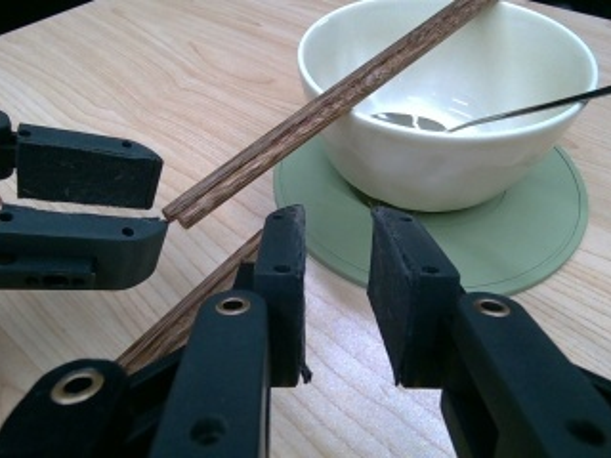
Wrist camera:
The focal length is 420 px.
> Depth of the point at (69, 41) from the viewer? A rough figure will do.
approx. 35 cm
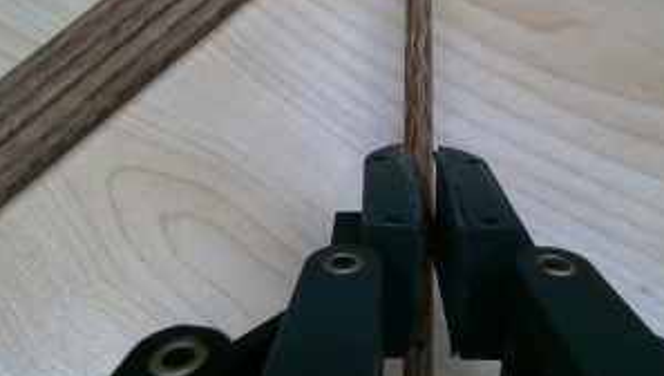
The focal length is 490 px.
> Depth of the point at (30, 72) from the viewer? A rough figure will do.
approx. 15 cm
